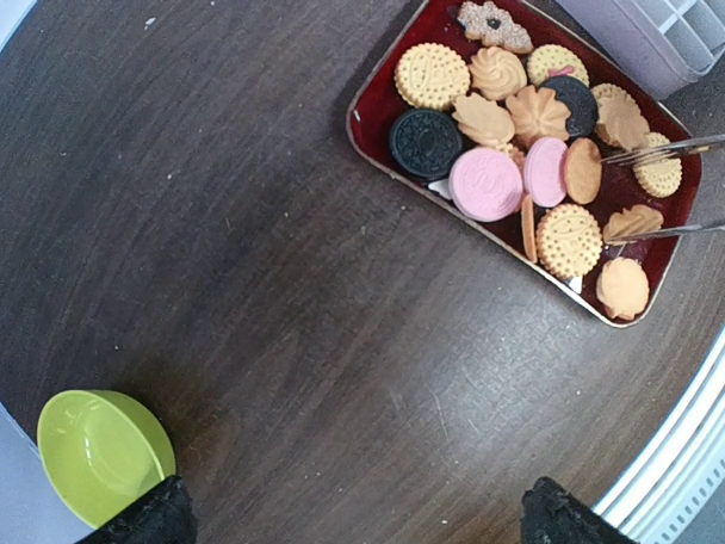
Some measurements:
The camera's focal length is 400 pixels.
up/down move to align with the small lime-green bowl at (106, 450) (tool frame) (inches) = 4.9 down
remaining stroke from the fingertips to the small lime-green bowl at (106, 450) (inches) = 4.7
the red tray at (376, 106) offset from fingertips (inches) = 0.4 to the right, 4.0 up and 7.8 forward
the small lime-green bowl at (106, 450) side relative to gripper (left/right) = left
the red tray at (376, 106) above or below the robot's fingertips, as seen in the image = above
